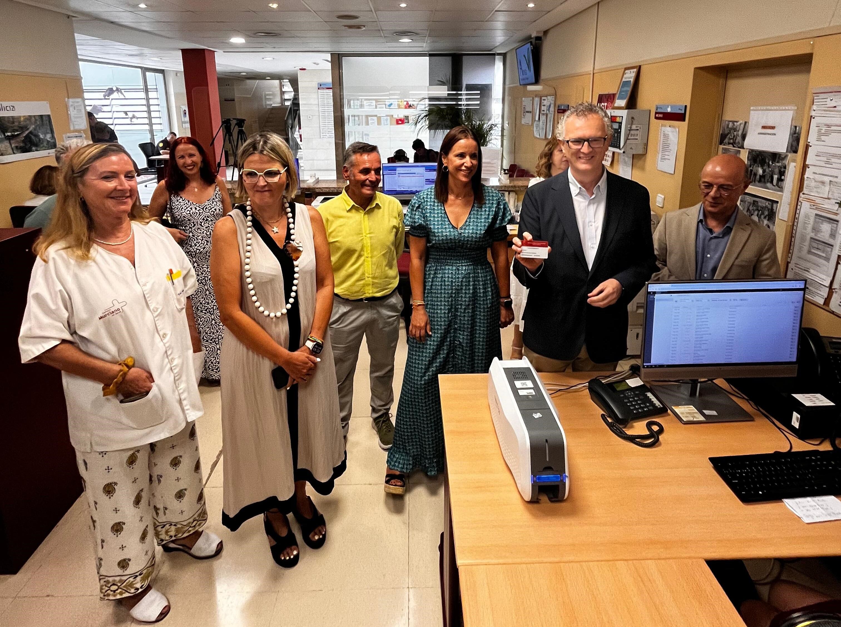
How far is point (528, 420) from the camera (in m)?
1.513
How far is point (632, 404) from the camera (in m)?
1.937
